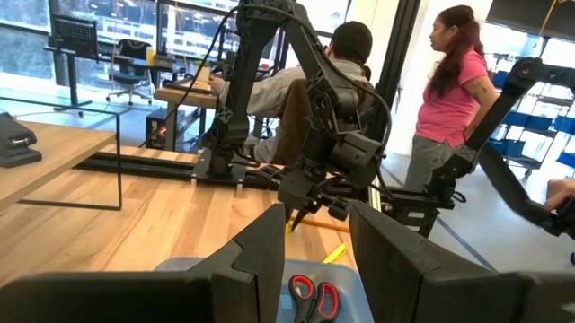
The spot at (x=33, y=211) — depth?
approx. 47.8cm
Next: the spot at (x=347, y=107) or the spot at (x=305, y=109), which is closer to the camera?
the spot at (x=347, y=107)
Which object lies further away from the lens, the spot at (x=273, y=269) or the spot at (x=352, y=308)?
the spot at (x=352, y=308)
Give the 3D distance separating the spot at (x=33, y=211) and the spot at (x=273, y=269).
approx. 58.5cm
